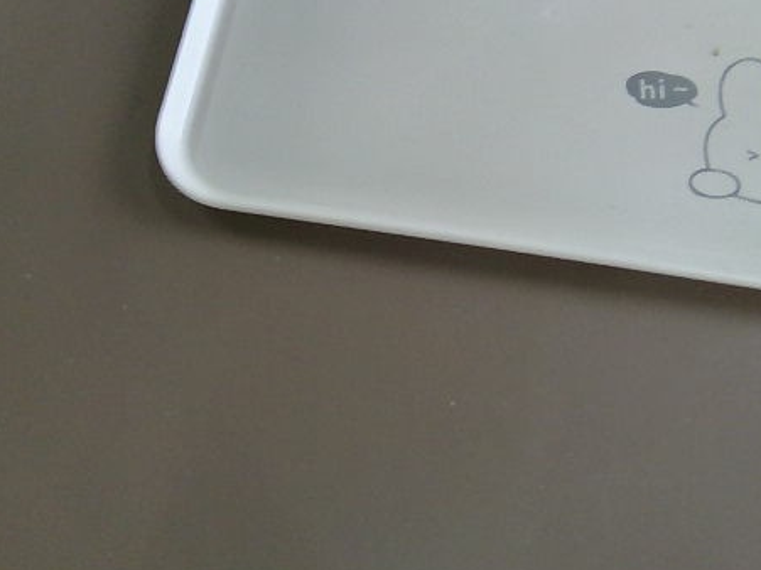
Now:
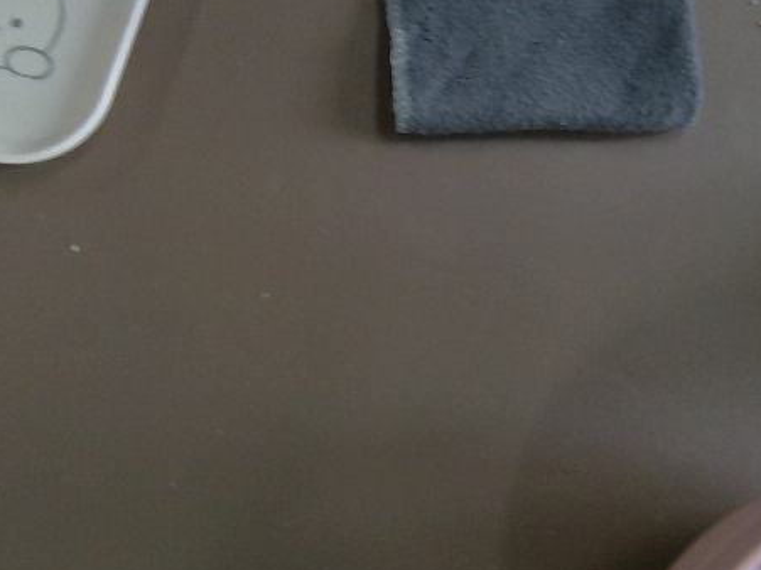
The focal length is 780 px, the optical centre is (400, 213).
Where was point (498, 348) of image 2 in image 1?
out of view
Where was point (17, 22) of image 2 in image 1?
out of view
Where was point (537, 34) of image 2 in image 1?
out of view
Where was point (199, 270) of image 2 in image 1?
out of view
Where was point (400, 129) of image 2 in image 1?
out of view
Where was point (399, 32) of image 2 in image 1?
out of view
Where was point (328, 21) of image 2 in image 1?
out of view
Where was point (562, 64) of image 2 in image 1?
out of view
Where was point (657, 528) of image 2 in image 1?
out of view
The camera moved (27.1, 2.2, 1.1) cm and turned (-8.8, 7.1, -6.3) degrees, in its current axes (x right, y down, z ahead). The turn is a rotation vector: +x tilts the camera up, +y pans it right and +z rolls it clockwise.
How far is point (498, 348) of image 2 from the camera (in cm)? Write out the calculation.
Same point in image 1: out of view, so can't triangulate
Estimated depth ≈ 30.2 cm
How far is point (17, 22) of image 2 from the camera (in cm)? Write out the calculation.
Same point in image 1: out of view, so can't triangulate
Estimated depth ≈ 30.6 cm
